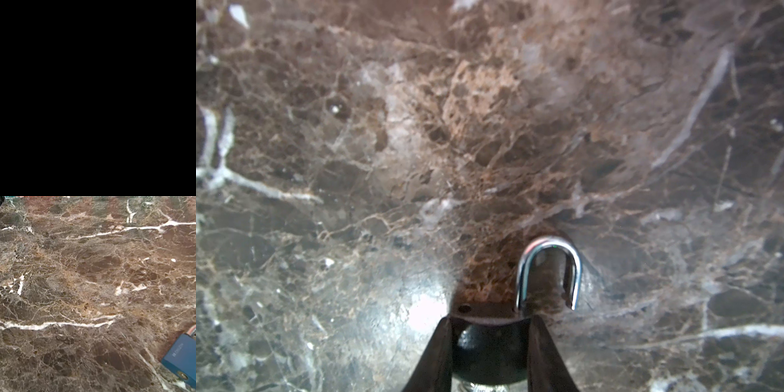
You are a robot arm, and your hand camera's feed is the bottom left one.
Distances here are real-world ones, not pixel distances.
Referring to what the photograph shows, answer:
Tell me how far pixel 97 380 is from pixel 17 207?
386 mm

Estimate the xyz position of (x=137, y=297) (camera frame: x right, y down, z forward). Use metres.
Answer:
(0.049, 0.004, 0.336)

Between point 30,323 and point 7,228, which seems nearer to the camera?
point 30,323

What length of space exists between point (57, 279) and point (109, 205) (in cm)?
20.5

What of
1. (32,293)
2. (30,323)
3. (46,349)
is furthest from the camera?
(32,293)

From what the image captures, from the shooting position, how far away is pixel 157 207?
0.458 meters

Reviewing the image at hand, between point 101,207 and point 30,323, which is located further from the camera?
point 101,207

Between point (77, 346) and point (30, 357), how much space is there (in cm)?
6.1

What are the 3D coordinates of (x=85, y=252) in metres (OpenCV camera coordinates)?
(-0.024, -0.066, 0.389)

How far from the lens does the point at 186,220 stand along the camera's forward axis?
432 millimetres

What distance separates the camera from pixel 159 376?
0.275m

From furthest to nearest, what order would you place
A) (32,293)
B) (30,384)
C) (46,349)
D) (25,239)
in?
(25,239) > (32,293) > (46,349) > (30,384)

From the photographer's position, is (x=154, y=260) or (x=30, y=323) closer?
(x=30, y=323)

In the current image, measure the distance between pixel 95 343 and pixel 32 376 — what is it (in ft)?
0.280

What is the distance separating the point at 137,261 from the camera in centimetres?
37.7

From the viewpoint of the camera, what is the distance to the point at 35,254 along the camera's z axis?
38.7 cm

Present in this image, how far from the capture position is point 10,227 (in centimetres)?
43.8

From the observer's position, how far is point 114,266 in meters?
0.371

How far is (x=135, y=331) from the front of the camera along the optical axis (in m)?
0.305

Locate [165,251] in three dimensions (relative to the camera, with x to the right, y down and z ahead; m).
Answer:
(0.099, -0.063, 0.388)

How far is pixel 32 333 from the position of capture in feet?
0.978

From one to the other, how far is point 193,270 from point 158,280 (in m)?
0.050

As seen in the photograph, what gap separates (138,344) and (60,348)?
3.70 inches
